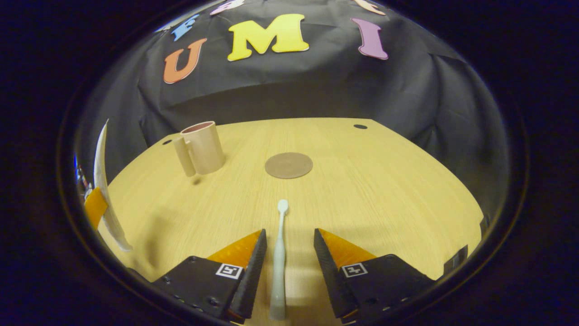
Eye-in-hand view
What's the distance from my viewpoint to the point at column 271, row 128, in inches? 18.6
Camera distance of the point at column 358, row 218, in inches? 6.3
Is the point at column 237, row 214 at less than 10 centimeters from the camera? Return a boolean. False
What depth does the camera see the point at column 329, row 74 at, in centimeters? 44.4
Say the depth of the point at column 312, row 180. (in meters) 0.229
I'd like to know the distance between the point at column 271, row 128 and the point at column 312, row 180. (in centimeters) 31.5
